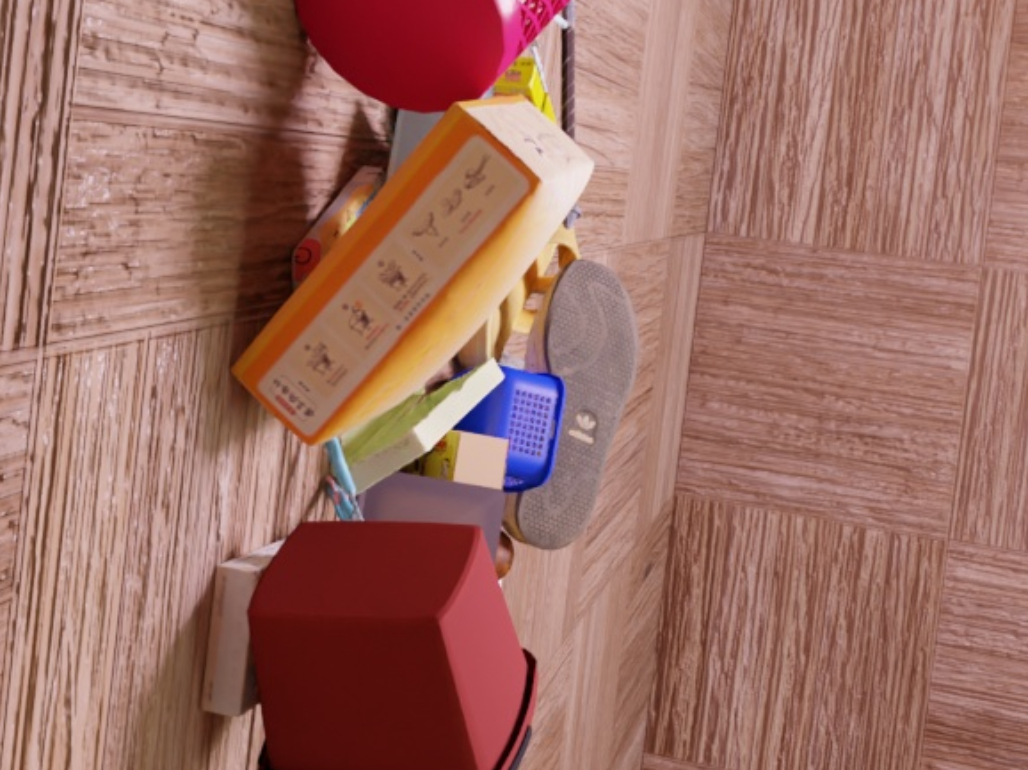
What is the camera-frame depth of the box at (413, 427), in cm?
113.2
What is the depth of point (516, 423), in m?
1.254
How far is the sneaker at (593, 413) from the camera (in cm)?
136.3
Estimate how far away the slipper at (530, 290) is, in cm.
142.8
